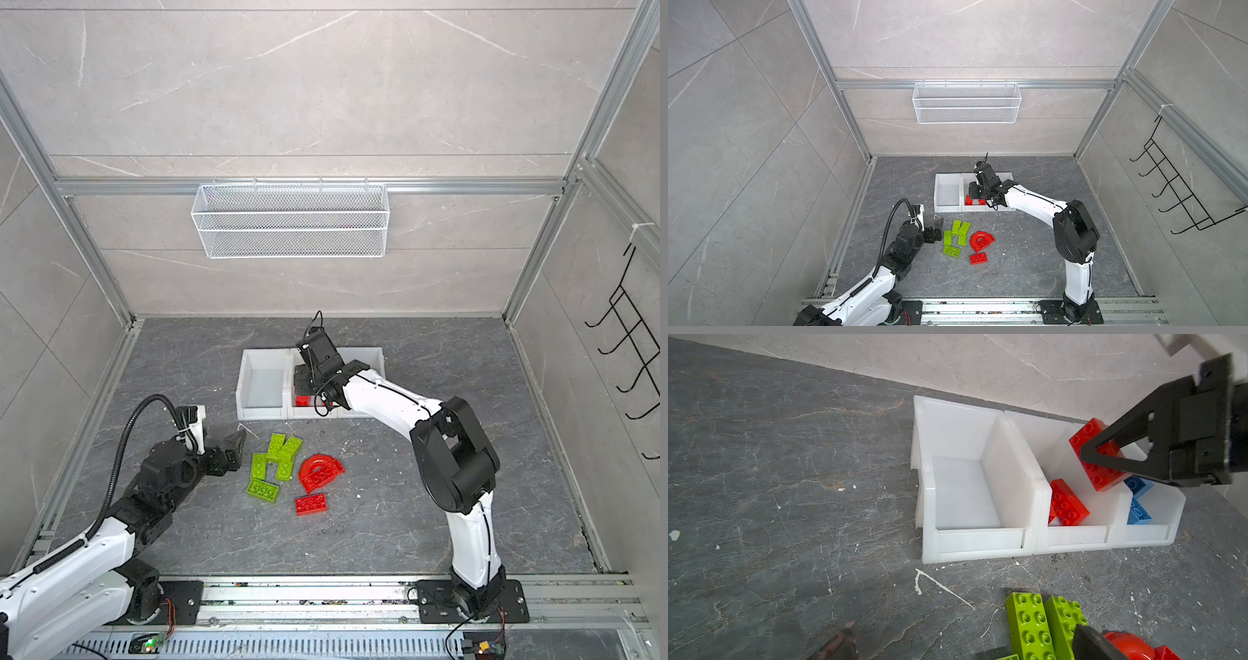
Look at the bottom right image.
### Could you work out how far sideways the hand needs to shift to line up with the green bricks located at 1029,632?
0.059 metres to the right

### How far is the green bricks located at 1029,632 from me, looking through this camera?
0.202 metres

